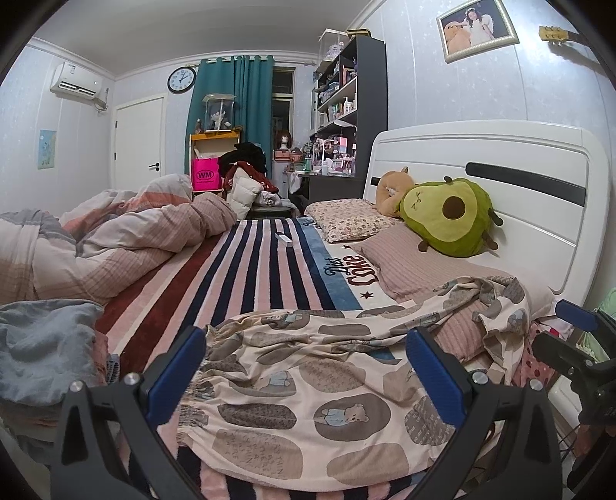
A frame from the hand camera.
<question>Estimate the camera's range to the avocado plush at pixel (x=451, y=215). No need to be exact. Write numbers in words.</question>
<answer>twenty-five inches</answer>
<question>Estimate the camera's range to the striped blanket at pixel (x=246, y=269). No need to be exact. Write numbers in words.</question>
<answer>twenty-nine inches</answer>
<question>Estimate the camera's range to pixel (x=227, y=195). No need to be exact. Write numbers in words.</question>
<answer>eighty-three inches</answer>
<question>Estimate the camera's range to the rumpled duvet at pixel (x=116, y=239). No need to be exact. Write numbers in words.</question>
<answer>twenty-two inches</answer>
